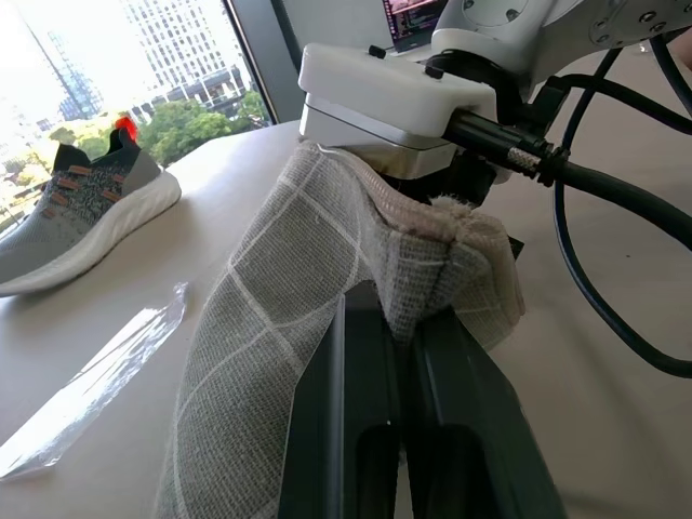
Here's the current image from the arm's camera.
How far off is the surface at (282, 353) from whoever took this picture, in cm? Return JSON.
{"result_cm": 10.0}
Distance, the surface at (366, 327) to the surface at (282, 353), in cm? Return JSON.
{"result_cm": 3.6}
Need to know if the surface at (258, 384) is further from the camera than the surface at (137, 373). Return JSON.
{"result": false}
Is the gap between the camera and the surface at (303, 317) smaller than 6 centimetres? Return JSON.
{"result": false}
